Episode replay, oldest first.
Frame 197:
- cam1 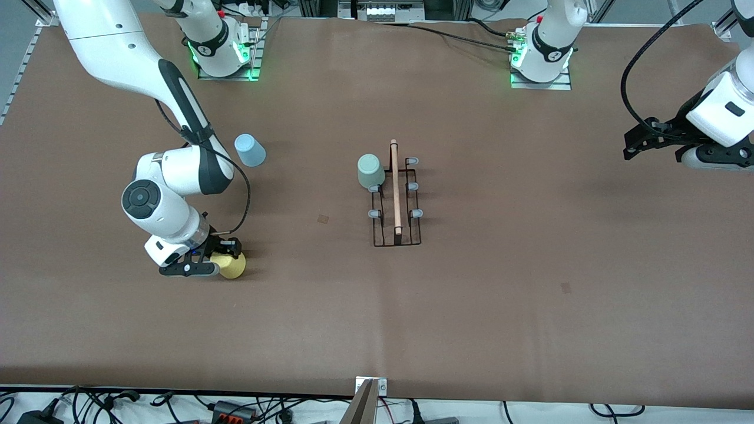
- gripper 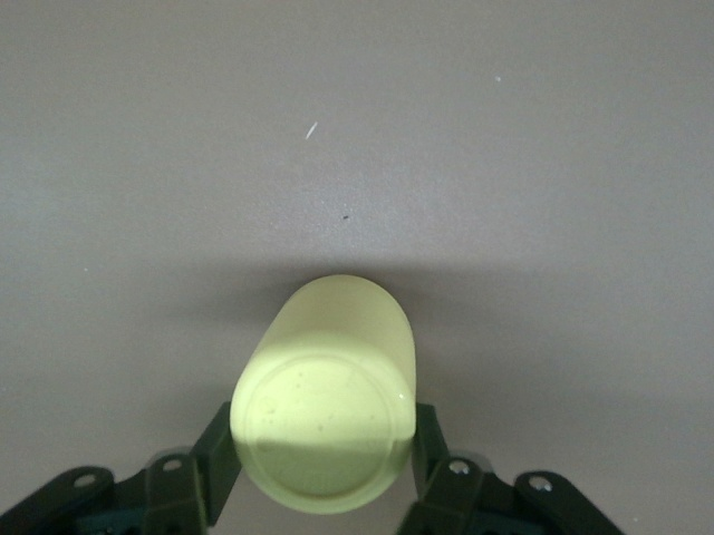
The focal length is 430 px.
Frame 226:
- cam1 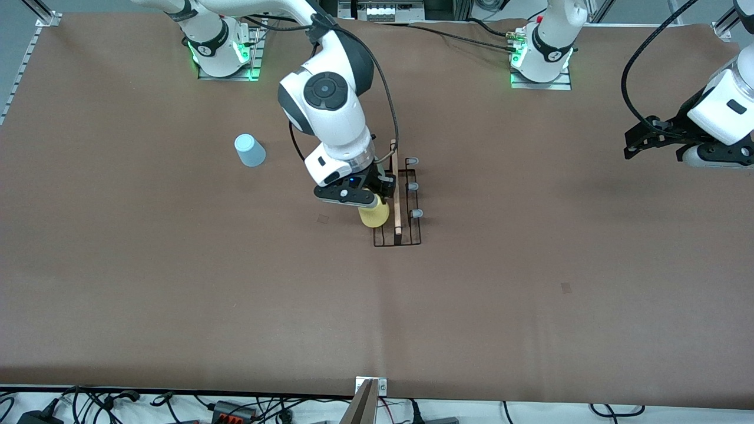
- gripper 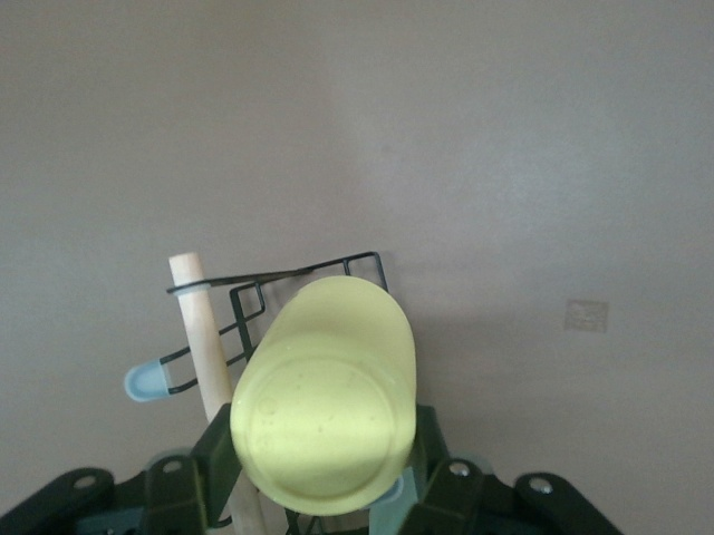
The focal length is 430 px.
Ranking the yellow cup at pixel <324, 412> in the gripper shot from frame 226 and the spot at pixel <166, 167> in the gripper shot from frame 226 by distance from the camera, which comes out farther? spot at pixel <166, 167> in the gripper shot from frame 226
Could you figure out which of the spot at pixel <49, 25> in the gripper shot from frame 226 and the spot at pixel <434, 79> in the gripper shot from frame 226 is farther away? spot at pixel <49, 25> in the gripper shot from frame 226
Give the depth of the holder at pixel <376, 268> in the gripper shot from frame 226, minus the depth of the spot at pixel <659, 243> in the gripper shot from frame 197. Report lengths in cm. 14.8
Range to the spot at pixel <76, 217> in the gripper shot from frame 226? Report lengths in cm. 40.5
